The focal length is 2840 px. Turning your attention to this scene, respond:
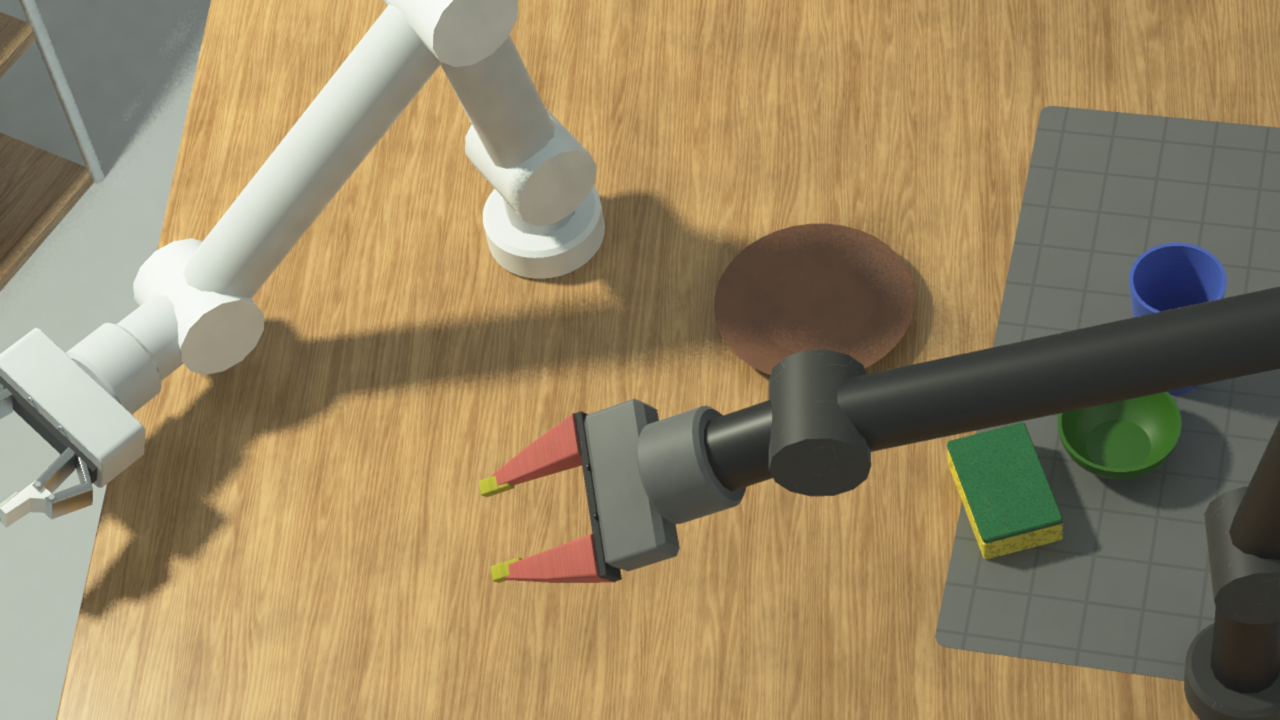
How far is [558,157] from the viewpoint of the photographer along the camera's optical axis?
7.347 feet

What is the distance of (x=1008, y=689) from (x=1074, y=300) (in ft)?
1.186

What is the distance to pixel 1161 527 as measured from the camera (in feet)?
6.956

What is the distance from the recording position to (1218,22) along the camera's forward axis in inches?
95.38

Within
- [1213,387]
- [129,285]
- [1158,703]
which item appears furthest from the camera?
[129,285]

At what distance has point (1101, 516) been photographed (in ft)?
6.995

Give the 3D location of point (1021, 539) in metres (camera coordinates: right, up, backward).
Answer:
(0.283, -0.133, -2.108)

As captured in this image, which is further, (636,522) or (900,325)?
(900,325)

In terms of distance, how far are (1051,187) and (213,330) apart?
0.691m

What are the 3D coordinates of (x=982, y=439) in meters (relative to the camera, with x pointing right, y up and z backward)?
(0.260, -0.060, -2.153)

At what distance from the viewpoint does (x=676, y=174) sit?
238.7cm

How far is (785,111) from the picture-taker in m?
2.416

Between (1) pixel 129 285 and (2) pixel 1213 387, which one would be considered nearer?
(2) pixel 1213 387

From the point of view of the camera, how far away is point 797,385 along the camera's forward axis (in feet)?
5.808

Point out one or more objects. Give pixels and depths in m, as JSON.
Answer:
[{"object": "sponge", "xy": [1004, 490], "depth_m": 2.122}, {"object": "plate", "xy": [814, 296], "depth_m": 2.286}]

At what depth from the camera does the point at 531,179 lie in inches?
88.08

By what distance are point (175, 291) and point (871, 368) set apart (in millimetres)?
551

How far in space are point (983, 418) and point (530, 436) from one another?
1.910 feet
